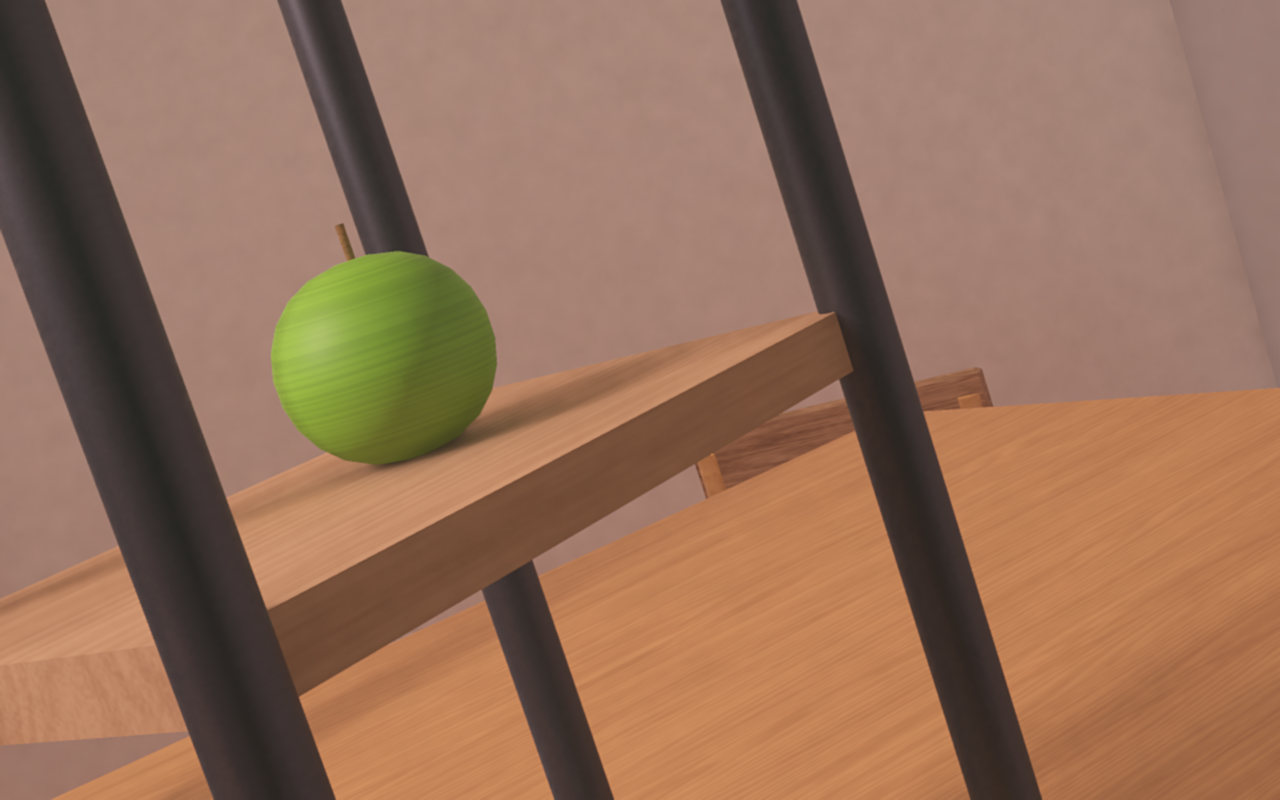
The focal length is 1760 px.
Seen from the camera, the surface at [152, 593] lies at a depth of 31 centimetres.
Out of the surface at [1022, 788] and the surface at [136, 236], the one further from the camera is the surface at [136, 236].
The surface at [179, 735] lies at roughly 359 centimetres from the camera.
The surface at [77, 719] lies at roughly 36 centimetres from the camera.
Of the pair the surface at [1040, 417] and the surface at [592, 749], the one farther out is the surface at [1040, 417].
